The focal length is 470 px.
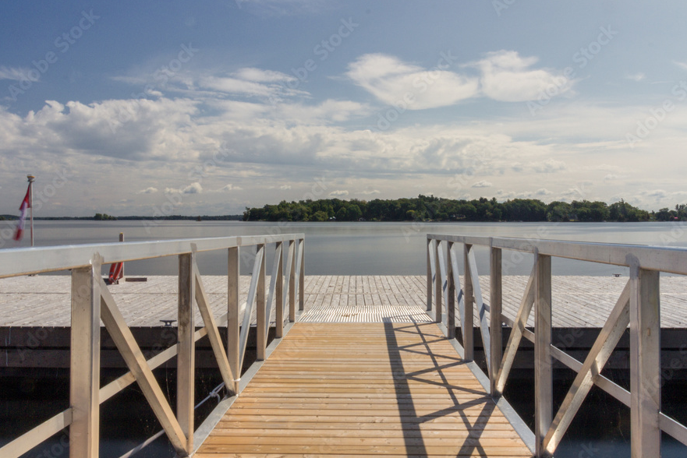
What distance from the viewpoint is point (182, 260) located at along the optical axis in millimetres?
2318

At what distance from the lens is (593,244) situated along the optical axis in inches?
70.1

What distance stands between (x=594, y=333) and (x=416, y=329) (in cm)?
189

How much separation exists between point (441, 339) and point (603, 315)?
237 centimetres

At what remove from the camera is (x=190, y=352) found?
240 centimetres

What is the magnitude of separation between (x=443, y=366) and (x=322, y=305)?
11.5 ft

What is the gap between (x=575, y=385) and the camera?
185 centimetres

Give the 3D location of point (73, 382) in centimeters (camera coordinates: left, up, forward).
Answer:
(81, -46, 146)

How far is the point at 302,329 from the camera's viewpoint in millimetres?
5227

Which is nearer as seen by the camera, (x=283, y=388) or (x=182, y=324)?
(x=182, y=324)

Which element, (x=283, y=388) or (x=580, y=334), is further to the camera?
(x=580, y=334)

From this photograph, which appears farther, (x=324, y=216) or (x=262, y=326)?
(x=324, y=216)

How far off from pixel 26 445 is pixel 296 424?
1.65 m

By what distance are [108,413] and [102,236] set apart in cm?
5544

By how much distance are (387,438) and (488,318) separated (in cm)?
152

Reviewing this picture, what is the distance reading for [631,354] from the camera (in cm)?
146

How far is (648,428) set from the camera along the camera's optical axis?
1.40 m

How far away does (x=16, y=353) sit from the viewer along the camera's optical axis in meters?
5.41

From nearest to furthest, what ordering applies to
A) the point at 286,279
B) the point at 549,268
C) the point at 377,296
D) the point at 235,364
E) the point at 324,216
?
the point at 549,268, the point at 235,364, the point at 286,279, the point at 377,296, the point at 324,216

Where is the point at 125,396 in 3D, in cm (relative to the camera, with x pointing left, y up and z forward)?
(264, -204, 588)

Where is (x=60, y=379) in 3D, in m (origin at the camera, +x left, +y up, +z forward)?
(3.31, -1.76, 5.67)

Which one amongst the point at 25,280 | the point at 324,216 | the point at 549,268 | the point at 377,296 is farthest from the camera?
the point at 324,216

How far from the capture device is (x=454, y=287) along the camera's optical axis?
4.82m
